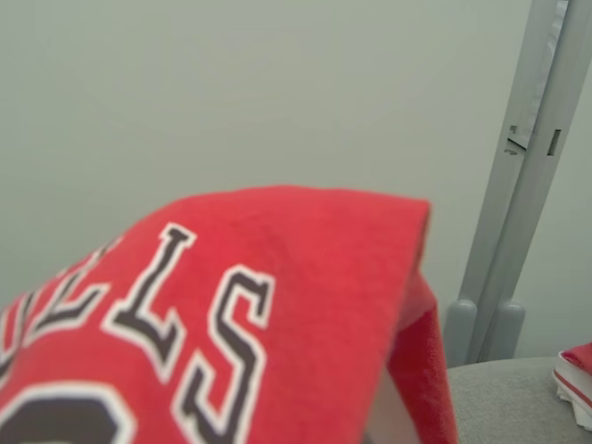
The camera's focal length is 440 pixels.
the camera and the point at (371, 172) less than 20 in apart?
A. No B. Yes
A. No
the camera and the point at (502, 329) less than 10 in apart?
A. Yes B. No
B. No
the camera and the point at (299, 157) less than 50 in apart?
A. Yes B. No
A. Yes
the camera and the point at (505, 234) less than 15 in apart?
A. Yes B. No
B. No
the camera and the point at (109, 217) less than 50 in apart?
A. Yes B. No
A. Yes
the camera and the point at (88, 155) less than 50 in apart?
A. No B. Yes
B. Yes
